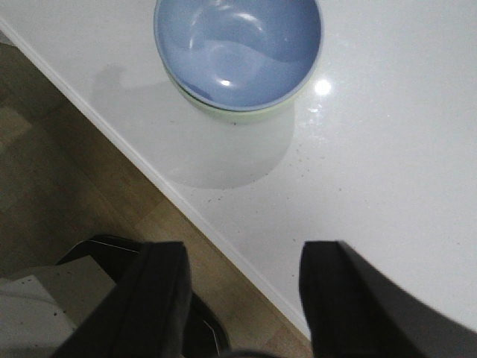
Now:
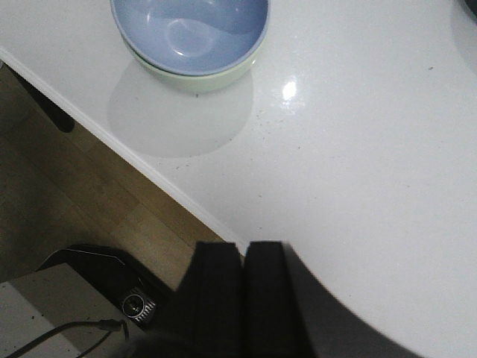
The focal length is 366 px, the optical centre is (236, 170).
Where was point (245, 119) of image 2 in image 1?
[284, 153]
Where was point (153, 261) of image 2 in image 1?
hidden
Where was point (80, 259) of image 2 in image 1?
[104, 251]
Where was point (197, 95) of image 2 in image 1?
[234, 124]
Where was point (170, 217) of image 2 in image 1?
hidden
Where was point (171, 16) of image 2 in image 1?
[214, 39]
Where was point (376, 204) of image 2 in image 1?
[420, 260]
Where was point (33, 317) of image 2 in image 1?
[55, 313]
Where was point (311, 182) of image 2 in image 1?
[351, 229]
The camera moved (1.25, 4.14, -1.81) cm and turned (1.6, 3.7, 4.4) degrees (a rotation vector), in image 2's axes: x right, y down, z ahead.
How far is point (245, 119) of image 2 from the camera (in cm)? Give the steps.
In image 1: (284, 153)
Lens distortion: small
Corrected for the turn = (284, 153) rotated by (-1.6, -3.7, -4.4) degrees = (259, 161)
Shift in y = 161 - 119 = 42 px
Pixels from centre = 161 - 170 = -9 px
Depth = (focal length * move down - pixels from centre * move ahead) / shift = (366 * 4.14 - (-9) * (-1.81)) / 42 = (1515.24 - 16.29) / 42 = 1498.95 / 42 = 35.7 cm
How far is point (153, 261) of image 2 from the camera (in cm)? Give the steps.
In image 1: hidden, so can't triangulate
Depth: about 116.5 cm
